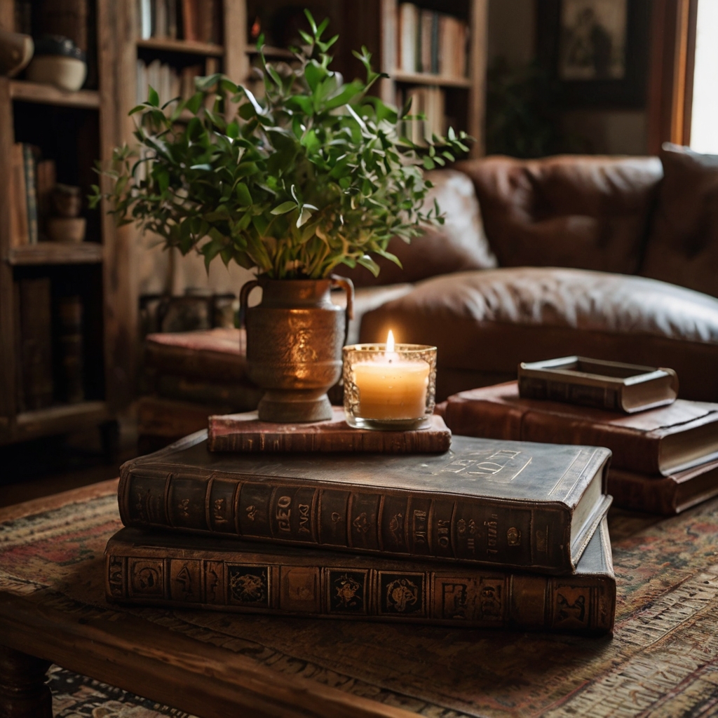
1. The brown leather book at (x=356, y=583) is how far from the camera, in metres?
1.118m
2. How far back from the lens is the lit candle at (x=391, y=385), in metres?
1.262m
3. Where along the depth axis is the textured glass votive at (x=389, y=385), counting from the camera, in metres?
1.262m
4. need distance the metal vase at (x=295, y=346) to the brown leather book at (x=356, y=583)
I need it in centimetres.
29.4cm
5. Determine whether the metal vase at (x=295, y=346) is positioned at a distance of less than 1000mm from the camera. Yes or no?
no
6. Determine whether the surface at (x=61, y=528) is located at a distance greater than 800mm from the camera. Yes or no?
yes
